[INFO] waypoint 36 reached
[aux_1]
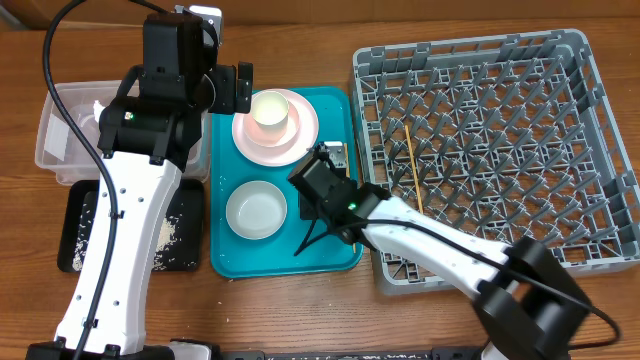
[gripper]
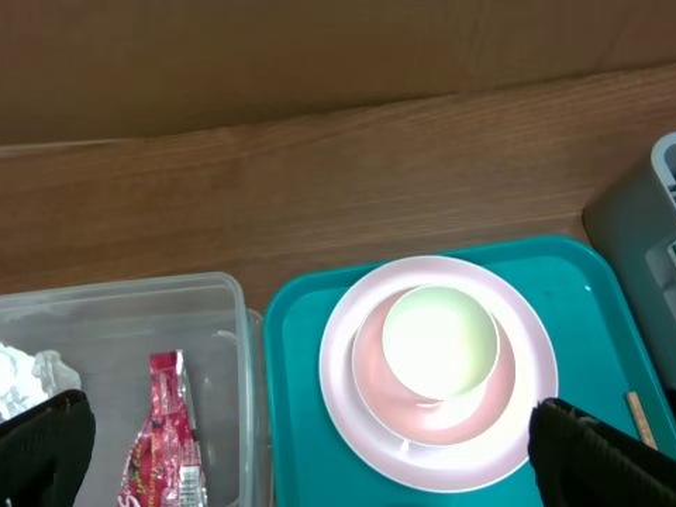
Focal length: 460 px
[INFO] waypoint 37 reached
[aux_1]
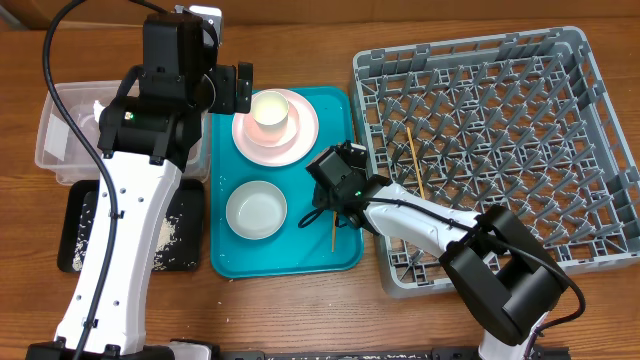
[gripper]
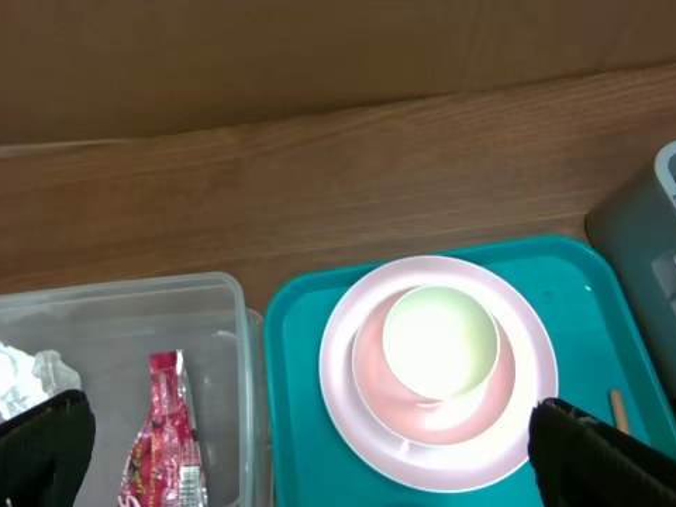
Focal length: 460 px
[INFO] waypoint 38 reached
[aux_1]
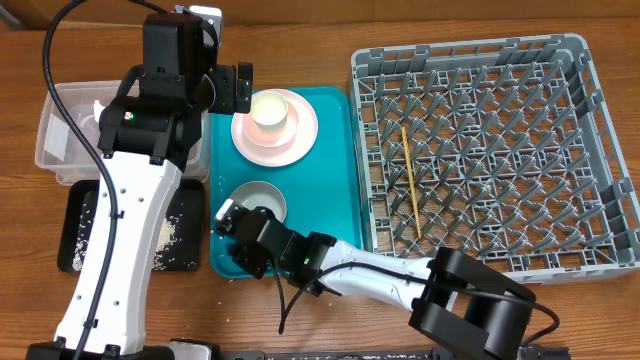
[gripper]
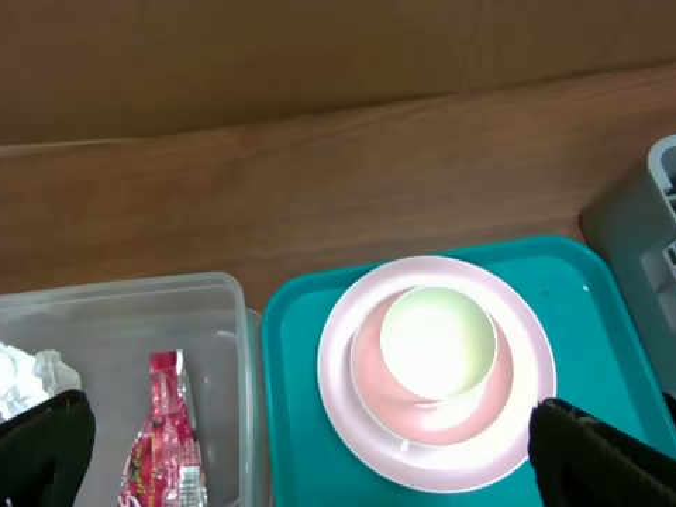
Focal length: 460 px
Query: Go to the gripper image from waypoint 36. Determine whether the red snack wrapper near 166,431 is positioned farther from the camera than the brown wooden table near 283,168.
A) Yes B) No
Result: B
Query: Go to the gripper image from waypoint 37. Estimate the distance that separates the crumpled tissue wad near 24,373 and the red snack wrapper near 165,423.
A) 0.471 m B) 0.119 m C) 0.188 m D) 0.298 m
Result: B
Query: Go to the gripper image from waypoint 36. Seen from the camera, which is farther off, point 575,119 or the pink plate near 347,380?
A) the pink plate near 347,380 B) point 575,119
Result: B
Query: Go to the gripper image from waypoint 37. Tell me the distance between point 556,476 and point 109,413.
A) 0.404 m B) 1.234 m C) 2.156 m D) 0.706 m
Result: A
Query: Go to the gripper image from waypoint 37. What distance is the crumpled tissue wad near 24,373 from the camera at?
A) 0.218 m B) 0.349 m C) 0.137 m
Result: B
